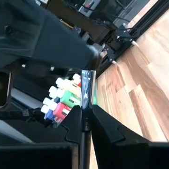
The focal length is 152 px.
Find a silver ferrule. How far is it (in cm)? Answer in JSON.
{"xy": [86, 87], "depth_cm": 9.7}
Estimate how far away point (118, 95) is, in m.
0.503
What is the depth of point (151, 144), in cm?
3.6
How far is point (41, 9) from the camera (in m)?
0.098
